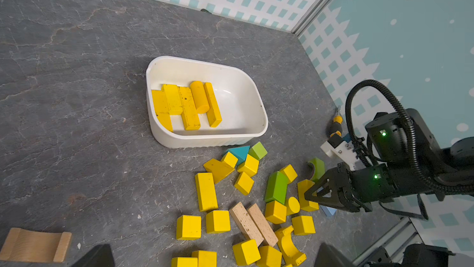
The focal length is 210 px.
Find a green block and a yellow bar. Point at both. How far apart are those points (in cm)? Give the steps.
Green block: at (278, 180), depth ≈ 44.2 cm
Yellow bar: at (214, 117), depth ≈ 44.0 cm
Difference across the image ≈ 17.9 cm
Depth difference = 44.2 - 44.0 = 0.2 cm
Straight-line distance = √(difference across the image² + depth difference²) = √(17.9² + 0.2²) = 17.9 cm
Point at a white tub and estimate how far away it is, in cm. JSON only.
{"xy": [244, 122], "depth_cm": 50.1}
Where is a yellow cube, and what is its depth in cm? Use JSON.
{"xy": [208, 257], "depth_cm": 31.3}
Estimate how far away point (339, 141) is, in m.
0.467
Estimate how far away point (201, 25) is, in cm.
60.6
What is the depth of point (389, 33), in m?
0.652
